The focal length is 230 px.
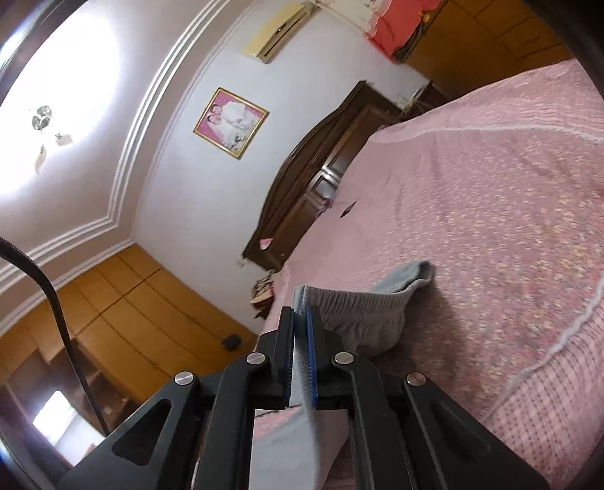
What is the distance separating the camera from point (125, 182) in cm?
205.5

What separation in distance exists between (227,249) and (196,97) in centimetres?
176.8

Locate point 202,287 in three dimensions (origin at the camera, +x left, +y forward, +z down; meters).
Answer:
(1.192, 2.717, 0.401)

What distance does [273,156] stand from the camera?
6.817 feet

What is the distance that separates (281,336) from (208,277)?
2.78 m

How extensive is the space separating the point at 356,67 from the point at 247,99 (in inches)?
44.67

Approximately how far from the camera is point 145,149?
201.6 cm

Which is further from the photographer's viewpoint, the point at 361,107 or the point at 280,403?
the point at 361,107

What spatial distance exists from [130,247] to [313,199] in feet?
8.25

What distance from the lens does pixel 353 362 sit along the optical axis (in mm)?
74

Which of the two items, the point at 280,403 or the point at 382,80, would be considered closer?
the point at 280,403

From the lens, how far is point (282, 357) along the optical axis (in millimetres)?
80

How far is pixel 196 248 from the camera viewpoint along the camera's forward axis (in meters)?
2.54

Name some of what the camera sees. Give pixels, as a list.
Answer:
- pants (362, 313)

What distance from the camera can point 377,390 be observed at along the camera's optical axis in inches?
2.34

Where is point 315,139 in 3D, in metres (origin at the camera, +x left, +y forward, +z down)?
(-0.154, 1.925, -1.049)

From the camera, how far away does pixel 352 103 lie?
178.7cm

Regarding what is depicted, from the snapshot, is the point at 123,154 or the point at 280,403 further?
the point at 123,154
